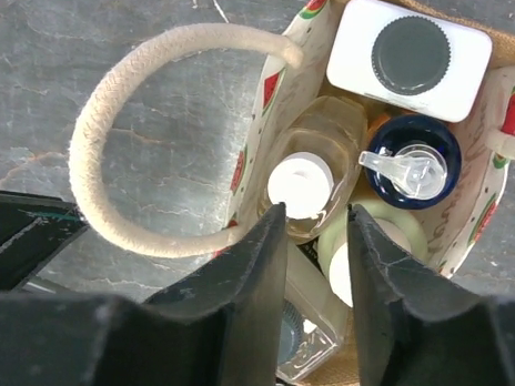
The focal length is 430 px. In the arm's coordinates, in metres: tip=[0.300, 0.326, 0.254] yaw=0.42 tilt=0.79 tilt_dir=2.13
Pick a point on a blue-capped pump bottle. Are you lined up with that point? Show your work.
Blue-capped pump bottle: at (411, 162)
Where the gripper would land if lowered straight down: (334, 190)
Error right in the picture ≈ 0.036 m
Error up in the picture ≈ 0.015 m
Picture right, in the arm's axes = (cos(yaw), sin(yaw)) = (cos(0.42), sin(0.42)) = (0.913, 0.408)
Picture up, in the arm's axes = (-sin(yaw), cos(yaw)) = (-0.408, 0.913)
Move = error right × picture right + error up × picture up = 0.036 × (0.913, 0.408) + 0.015 × (-0.408, 0.913) = (0.027, 0.028) m
Goal = tip + move = (0.300, 0.326) + (0.027, 0.028) = (0.327, 0.354) m
Length of the move = √(0.027² + 0.028²) = 0.039 m
Lined up (within 0.02 m)? 0.039 ≥ 0.02, so no
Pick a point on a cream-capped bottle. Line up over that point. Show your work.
Cream-capped bottle: at (340, 274)
Where the gripper would land if lowered straight down: (334, 190)
Error right in the picture ≈ 0.001 m
Error up in the picture ≈ -0.050 m
Picture right, in the arm's axes = (cos(yaw), sin(yaw)) = (cos(0.42), sin(0.42)) = (0.913, 0.408)
Picture up, in the arm's axes = (-sin(yaw), cos(yaw)) = (-0.408, 0.913)
Move = error right × picture right + error up × picture up = 0.001 × (0.913, 0.408) + (-0.050) × (-0.408, 0.913) = (0.021, -0.045) m
Goal = tip + move = (0.300, 0.326) + (0.021, -0.045) = (0.321, 0.281) m
Length of the move = √(0.021² + (-0.045)²) = 0.050 m
Lined up already (within 0.02 m)? 0.050 ≥ 0.02, so no
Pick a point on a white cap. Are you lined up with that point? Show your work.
White cap: at (300, 183)
Where the gripper would land if lowered straight down: (334, 190)
Error right in the picture ≈ -0.017 m
Error up in the picture ≈ 0.004 m
Picture right, in the arm's axes = (cos(yaw), sin(yaw)) = (cos(0.42), sin(0.42)) = (0.913, 0.408)
Picture up, in the arm's axes = (-sin(yaw), cos(yaw)) = (-0.408, 0.913)
Move = error right × picture right + error up × picture up = -0.017 × (0.913, 0.408) + 0.004 × (-0.408, 0.913) = (-0.017, -0.003) m
Goal = tip + move = (0.300, 0.326) + (-0.017, -0.003) = (0.283, 0.323) m
Length of the move = √((-0.017)² + (-0.003)²) = 0.017 m
Lined up (within 0.02 m)? 0.017 < 0.02, so yes
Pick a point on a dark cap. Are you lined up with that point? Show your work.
Dark cap: at (411, 57)
Where the gripper would land if lowered straight down: (334, 190)
Error right in the picture ≈ 0.034 m
Error up in the picture ≈ 0.062 m
Picture right, in the arm's axes = (cos(yaw), sin(yaw)) = (cos(0.42), sin(0.42)) = (0.913, 0.408)
Picture up, in the arm's axes = (-sin(yaw), cos(yaw)) = (-0.408, 0.913)
Move = error right × picture right + error up × picture up = 0.034 × (0.913, 0.408) + 0.062 × (-0.408, 0.913) = (0.006, 0.070) m
Goal = tip + move = (0.300, 0.326) + (0.006, 0.070) = (0.306, 0.396) m
Length of the move = √(0.006² + 0.070²) = 0.070 m
Lined up (within 0.02 m)? 0.070 ≥ 0.02, so no
